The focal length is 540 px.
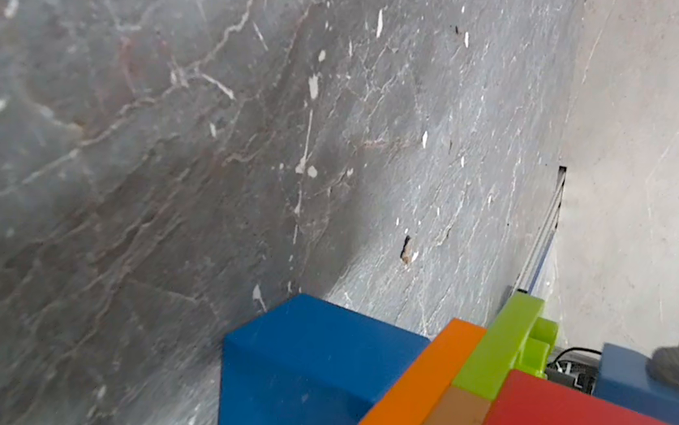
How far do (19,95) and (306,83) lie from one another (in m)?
0.07

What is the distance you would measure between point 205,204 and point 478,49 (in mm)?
176

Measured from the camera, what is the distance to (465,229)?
289mm

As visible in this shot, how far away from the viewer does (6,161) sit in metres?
0.07

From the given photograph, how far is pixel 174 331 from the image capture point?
0.11 meters

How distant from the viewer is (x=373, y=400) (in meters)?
0.11

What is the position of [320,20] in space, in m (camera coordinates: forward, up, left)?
(0.128, 0.042, 0.004)

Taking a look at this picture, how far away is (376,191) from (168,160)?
9.1 cm

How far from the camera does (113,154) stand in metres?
0.09

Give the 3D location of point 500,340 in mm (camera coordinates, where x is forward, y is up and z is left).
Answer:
(127, -28, -38)

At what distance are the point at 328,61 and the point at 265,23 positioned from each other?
0.03 meters

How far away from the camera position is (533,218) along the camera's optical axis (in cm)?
51.7

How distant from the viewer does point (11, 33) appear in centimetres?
6.9

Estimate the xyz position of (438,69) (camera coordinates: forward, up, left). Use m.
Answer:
(0.204, 0.050, -0.037)

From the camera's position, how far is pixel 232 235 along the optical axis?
0.12 m

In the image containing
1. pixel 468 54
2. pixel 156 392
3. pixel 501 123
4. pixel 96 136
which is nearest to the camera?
pixel 96 136

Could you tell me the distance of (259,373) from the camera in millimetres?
117

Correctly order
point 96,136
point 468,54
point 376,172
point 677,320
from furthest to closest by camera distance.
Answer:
point 677,320
point 468,54
point 376,172
point 96,136

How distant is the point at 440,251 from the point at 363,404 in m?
0.16

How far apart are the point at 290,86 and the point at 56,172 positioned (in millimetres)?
57

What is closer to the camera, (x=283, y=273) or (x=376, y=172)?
(x=283, y=273)

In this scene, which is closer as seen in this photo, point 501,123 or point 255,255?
point 255,255
